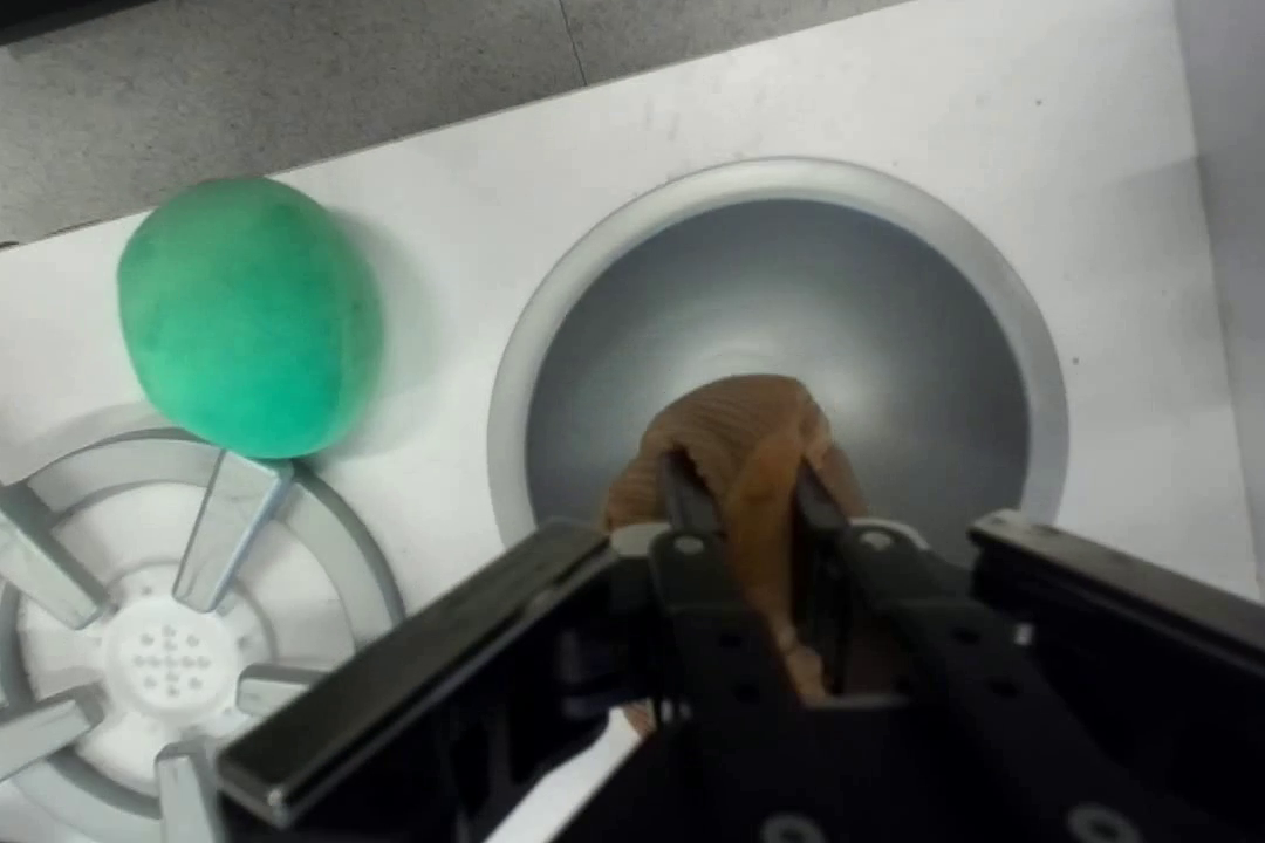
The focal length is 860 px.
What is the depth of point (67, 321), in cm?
24.5
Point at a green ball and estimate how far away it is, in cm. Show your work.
Location: (244, 276)
Edges: (250, 179), (250, 456)
Apparent span = 456 − 179 = 277 px
Real span ≈ 6.4 cm
Depth = focal length × real span ÷ apparent span = 860 × 6.4 ÷ 277 = 19.9 cm
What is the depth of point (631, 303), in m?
0.24
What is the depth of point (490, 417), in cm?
24.5
